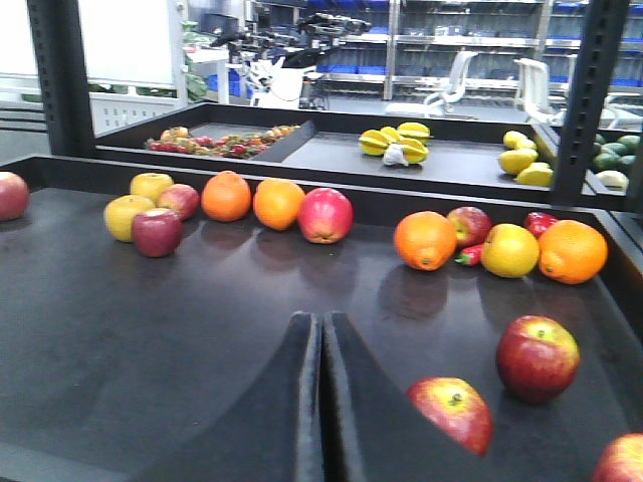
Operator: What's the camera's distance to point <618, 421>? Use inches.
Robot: 19.4 in
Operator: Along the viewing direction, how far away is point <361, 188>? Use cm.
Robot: 95.3 cm
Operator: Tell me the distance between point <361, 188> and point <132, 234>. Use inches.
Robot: 16.5 in
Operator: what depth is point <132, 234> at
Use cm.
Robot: 78.9 cm
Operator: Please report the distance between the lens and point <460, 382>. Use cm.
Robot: 42.1 cm
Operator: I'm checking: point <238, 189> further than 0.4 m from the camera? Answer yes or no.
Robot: Yes
